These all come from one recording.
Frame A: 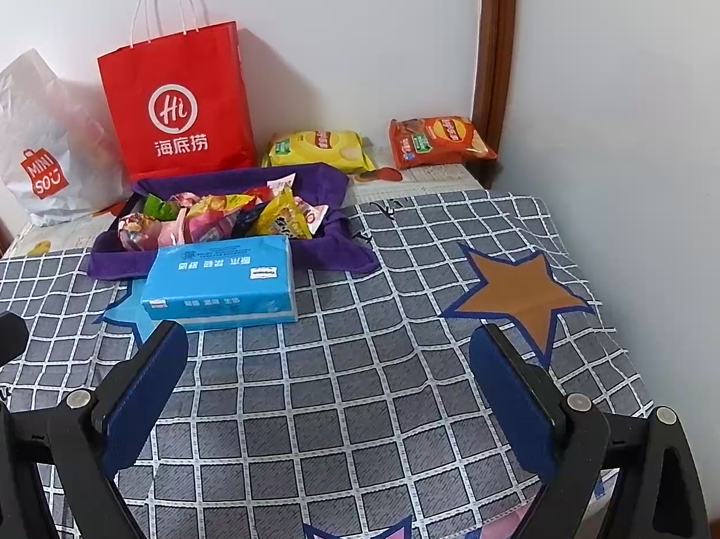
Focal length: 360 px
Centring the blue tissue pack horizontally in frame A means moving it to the right.
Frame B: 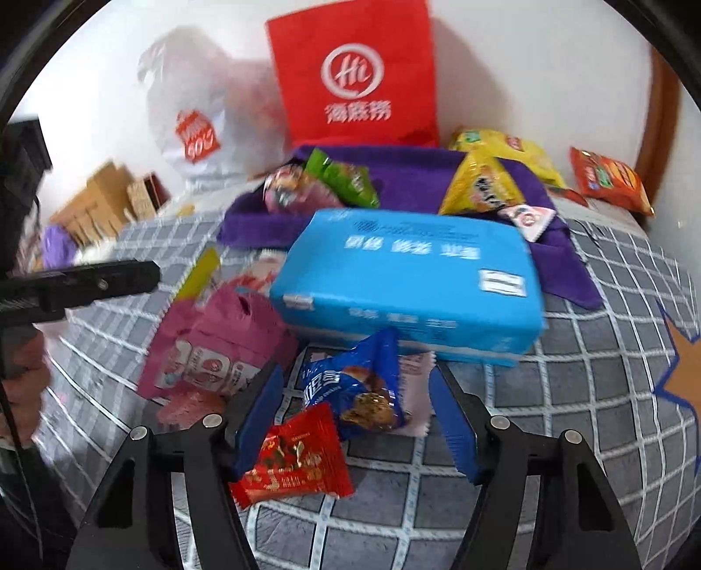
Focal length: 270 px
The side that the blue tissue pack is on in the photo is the right.
